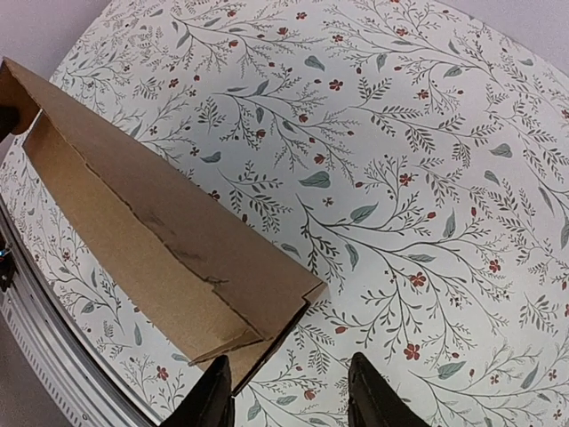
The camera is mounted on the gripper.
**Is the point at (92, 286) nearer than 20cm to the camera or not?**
No.

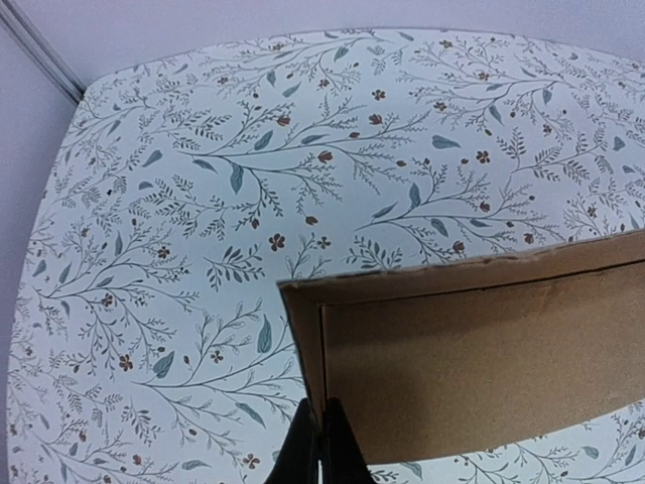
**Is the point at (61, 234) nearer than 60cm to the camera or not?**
Yes.

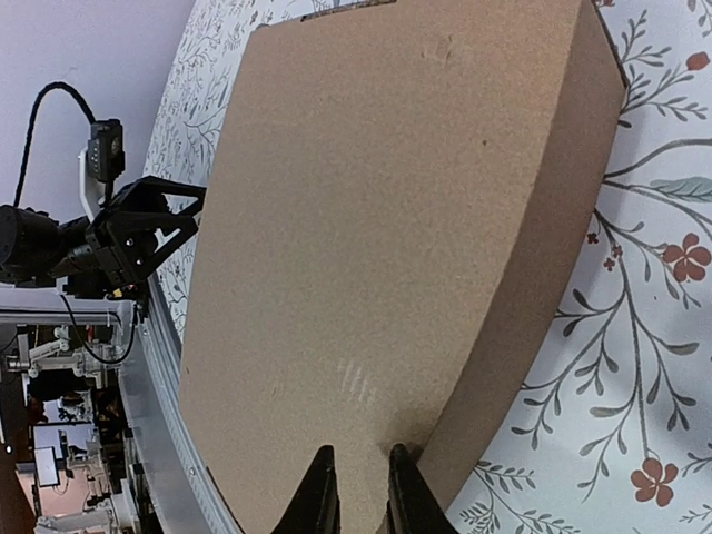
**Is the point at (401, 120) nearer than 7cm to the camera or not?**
No.

